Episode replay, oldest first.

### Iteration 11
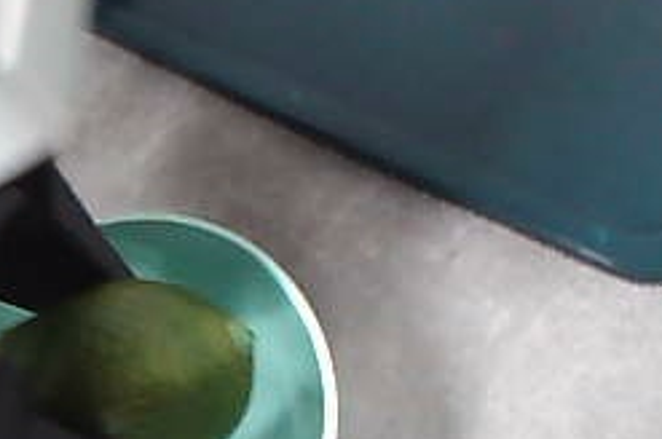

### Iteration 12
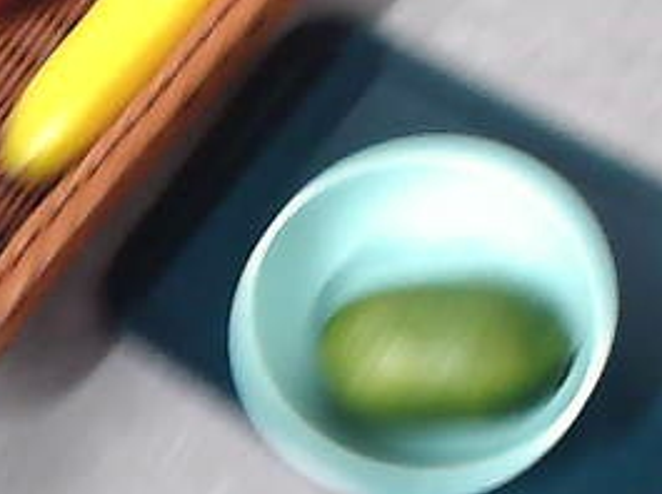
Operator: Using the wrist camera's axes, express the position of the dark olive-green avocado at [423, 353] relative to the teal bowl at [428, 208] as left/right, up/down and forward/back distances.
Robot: left: 0.3 cm; down: 5.1 cm; back: 2.7 cm
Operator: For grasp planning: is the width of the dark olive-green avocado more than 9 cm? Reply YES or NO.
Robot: NO
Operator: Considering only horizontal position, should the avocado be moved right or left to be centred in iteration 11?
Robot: right
